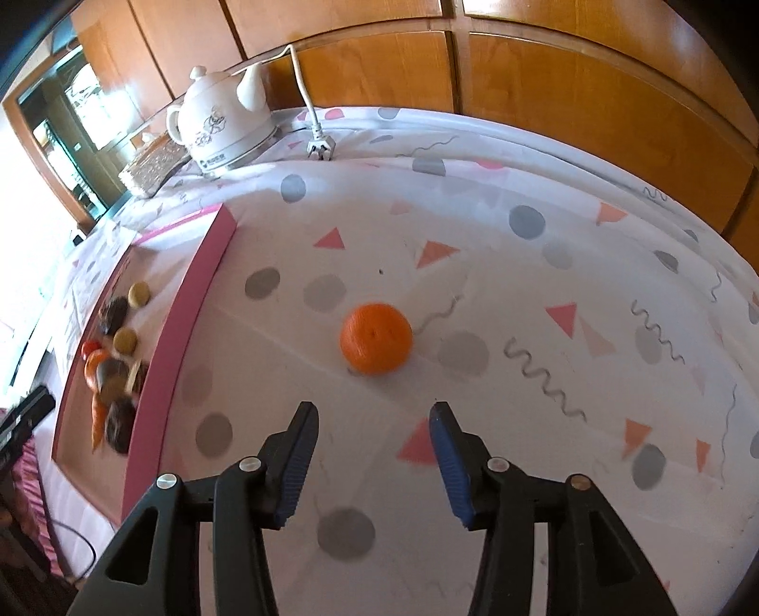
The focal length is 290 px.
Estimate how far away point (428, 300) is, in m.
0.187
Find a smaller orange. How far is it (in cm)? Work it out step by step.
Pixel: (375, 336)
Edges: (339, 338), (412, 338)
Size in the image = 412 - 339 = 73 px
True size ≈ 3.8 cm
Depth = focal length × true size / size in the image = 290 × 3.8 / 73 = 15.1 cm
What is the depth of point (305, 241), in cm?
23.1
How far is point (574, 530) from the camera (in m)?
0.045
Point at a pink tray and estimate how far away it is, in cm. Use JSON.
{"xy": [178, 259], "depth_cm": 26.5}
